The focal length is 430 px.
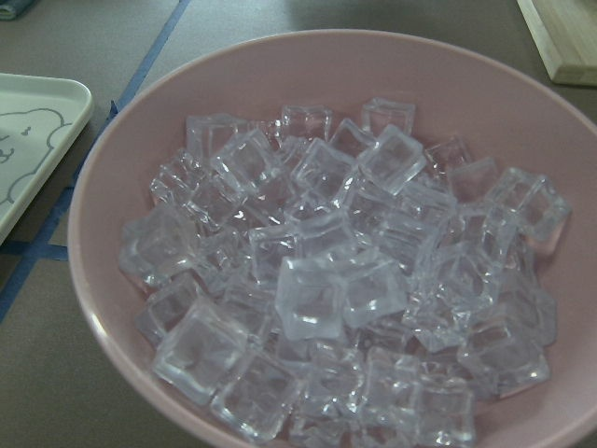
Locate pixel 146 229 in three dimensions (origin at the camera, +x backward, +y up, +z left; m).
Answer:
(-0.174, -0.001, 0.061)

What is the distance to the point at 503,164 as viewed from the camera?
0.678ft

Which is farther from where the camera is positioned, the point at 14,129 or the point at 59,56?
the point at 59,56

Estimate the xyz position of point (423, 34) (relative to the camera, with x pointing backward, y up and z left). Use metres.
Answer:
(-0.407, 0.181, -0.116)

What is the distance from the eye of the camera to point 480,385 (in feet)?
0.512

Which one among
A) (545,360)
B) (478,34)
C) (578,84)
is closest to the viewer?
(545,360)

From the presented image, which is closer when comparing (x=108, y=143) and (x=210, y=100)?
(x=108, y=143)

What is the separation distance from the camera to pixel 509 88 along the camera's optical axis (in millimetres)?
193

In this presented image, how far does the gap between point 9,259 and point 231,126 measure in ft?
0.496

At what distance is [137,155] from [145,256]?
5.3cm

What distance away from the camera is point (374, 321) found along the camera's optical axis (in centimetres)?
17.2

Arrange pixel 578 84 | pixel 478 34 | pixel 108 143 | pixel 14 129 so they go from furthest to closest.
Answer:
pixel 478 34 → pixel 578 84 → pixel 14 129 → pixel 108 143

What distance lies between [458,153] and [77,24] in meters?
0.384

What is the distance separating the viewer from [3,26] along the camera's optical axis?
40.9 centimetres

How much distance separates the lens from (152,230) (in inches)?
6.87

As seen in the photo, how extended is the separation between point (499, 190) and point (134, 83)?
11.45 inches

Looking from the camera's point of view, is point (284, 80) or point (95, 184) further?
point (284, 80)

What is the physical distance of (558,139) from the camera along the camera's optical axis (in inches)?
7.34

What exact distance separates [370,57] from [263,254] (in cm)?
11.5

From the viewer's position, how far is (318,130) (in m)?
0.239

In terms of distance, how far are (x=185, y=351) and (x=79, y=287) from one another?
0.037m

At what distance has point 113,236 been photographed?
165 millimetres

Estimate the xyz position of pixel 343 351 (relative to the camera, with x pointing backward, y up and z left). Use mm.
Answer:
(-160, -46, -17)
